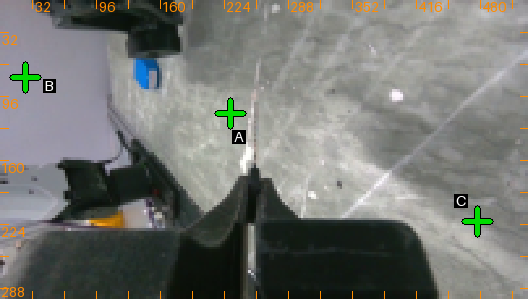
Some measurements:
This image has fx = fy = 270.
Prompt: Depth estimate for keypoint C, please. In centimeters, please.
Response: 12.9

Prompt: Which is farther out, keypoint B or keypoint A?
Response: keypoint B

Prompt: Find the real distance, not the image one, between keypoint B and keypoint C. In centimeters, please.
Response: 73.4

